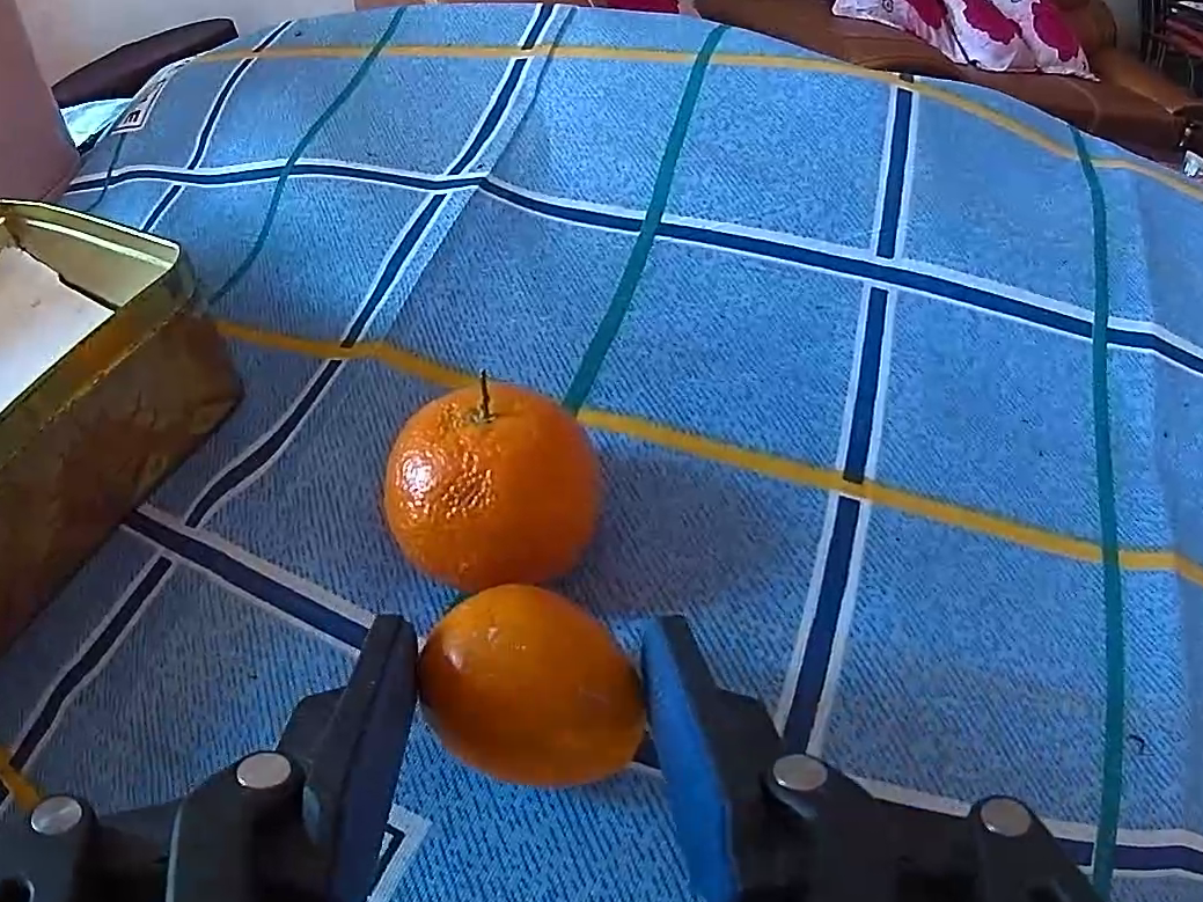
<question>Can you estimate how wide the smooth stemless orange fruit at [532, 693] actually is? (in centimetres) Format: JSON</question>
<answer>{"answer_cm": 4.0}</answer>
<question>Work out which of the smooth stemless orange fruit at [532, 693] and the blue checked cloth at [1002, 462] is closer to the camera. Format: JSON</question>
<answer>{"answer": "smooth stemless orange fruit"}</answer>
